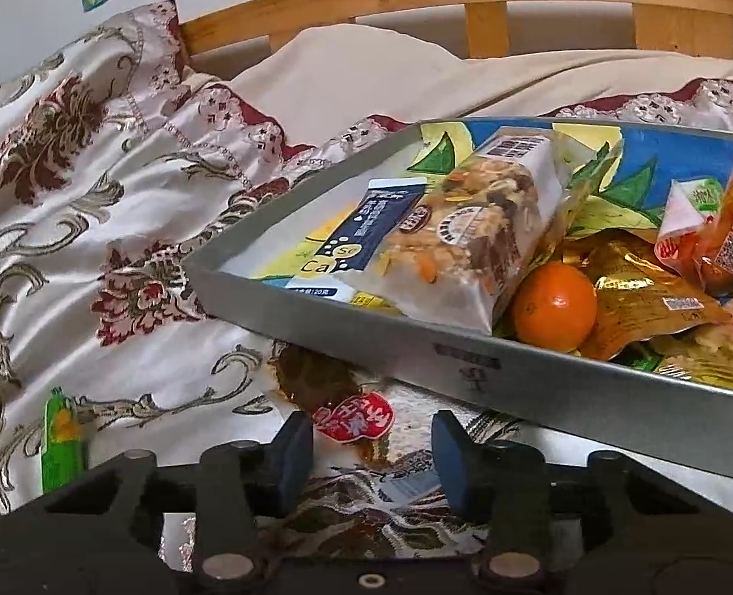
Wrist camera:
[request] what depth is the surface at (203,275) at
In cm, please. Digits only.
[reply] 24.8
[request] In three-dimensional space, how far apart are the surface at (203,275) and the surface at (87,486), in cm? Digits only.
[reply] 18.4
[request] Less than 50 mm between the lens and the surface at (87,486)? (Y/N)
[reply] N
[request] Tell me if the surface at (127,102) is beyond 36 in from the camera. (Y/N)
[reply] N
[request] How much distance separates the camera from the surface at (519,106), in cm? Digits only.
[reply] 39.4
